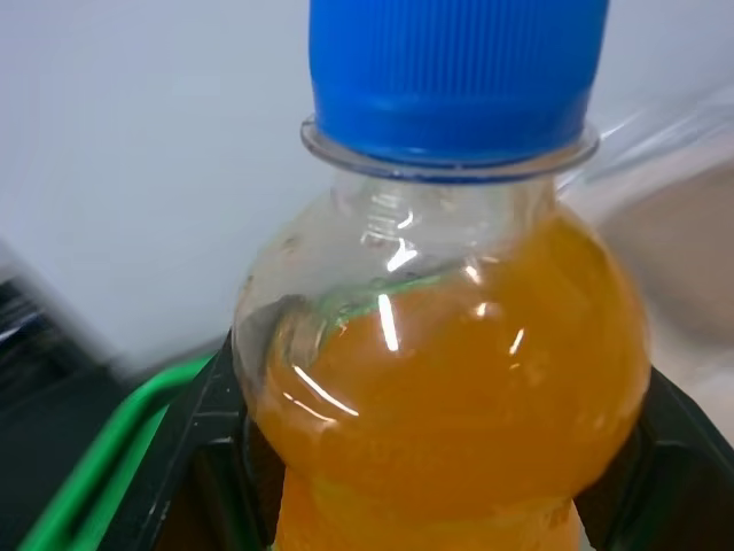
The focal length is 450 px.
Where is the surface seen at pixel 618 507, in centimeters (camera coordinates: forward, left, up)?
(6.7, -3.8, -3.5)

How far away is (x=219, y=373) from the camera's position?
7.0 centimetres

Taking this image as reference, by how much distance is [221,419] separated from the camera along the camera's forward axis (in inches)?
2.49

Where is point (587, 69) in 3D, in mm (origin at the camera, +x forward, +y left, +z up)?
(72, -36, 34)

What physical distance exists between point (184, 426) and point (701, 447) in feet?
0.24

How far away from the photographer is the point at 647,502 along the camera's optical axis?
0.07 meters

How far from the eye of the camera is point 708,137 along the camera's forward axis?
416mm

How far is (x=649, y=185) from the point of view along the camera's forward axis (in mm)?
429

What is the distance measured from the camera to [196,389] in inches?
2.73

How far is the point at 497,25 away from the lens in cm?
6.6

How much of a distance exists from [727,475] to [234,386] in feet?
0.23

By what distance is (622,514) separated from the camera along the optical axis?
2.65 inches

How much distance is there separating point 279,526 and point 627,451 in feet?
0.18

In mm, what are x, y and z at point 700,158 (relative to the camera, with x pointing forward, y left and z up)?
(405, -303, 107)

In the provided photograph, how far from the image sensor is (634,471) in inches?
2.57
